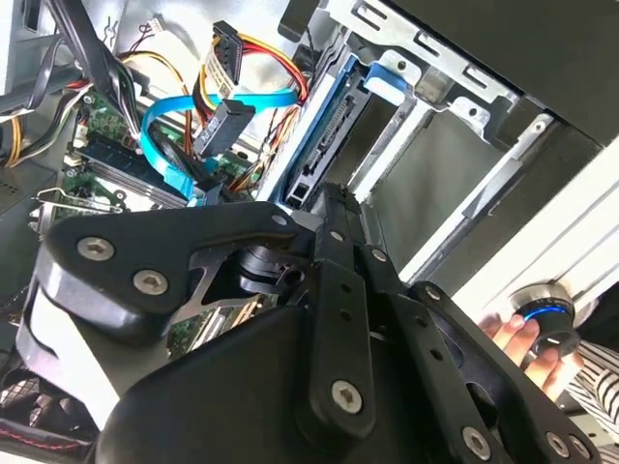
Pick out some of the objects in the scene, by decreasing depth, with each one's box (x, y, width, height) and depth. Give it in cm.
black cable bundle: [20, 94, 54, 64], 31.1 cm
green circuit board: [84, 93, 99, 57], 30.8 cm
black cable bundle: [25, 38, 38, 72], 22.0 cm
black cable bundle: [45, 0, 94, 135], 21.7 cm
black power connector: [213, 21, 30, 64], 16.9 cm
black power connector: [193, 99, 62, 61], 13.4 cm
metal drive bracket: [322, 0, 196, 103], 13.1 cm

